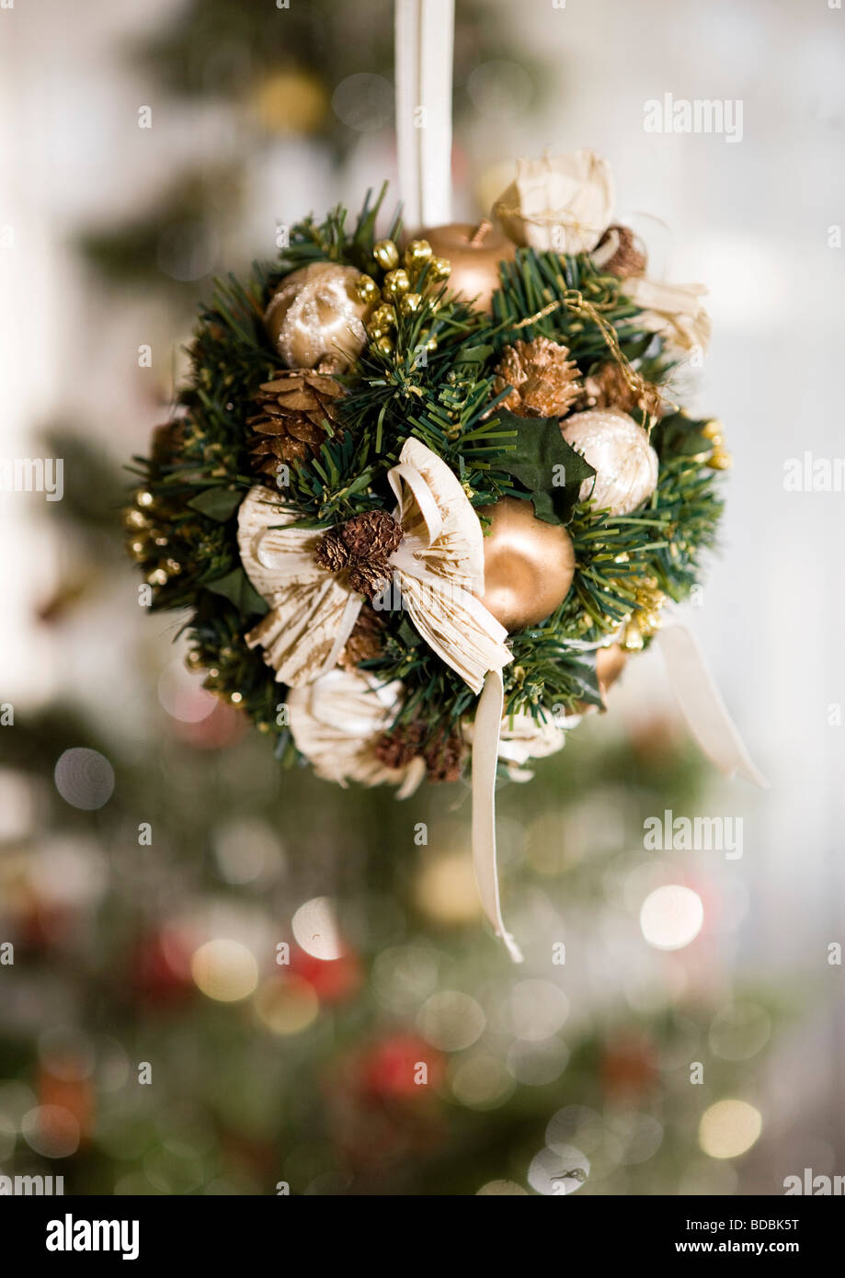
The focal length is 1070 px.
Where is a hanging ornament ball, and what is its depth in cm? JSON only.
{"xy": [524, 564], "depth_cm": 28.4}
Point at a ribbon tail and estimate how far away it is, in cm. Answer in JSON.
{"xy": [487, 805], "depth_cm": 29.4}
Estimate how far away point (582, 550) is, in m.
0.30
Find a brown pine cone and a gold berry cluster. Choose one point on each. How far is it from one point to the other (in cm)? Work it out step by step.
Brown pine cone: at (291, 418), depth ≈ 29.7 cm
Gold berry cluster: at (399, 288), depth ≈ 29.3 cm
Gap in the image plane ≈ 4.6 cm
Depth gap = 29.7 - 29.3 = 0.4 cm
Distance = √(gap in the image plane² + depth gap²) = √(4.6² + 0.4²) = 4.6 cm
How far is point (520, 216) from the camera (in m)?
0.33
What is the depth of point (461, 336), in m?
0.30
